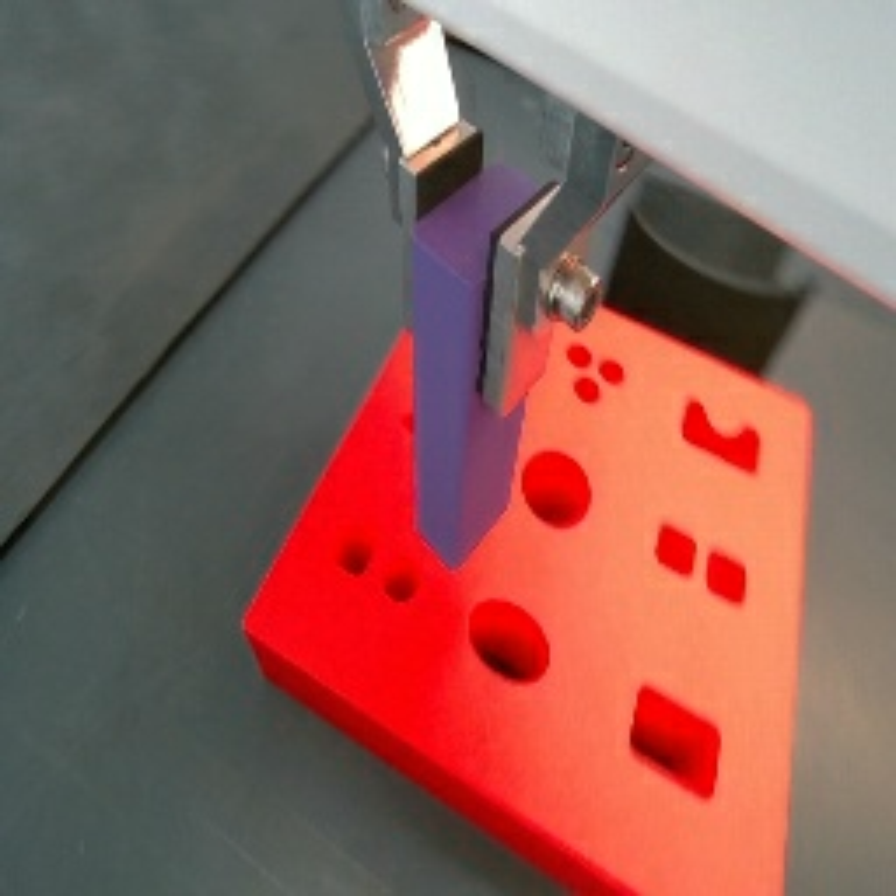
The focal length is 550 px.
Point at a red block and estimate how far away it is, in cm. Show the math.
Location: (603, 687)
Edges: (266, 580), (801, 615)
Size in pixels = sqrt((801 - 266)**2 + (615 - 580)**2) = 536 px
Real size ~ 25.0 cm
Depth = focal length * real size / size in pixels = 550 * 25.0 / 536 = 25.7 cm
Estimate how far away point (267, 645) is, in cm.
23.8
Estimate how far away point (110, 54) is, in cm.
34.3
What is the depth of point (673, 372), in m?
0.323
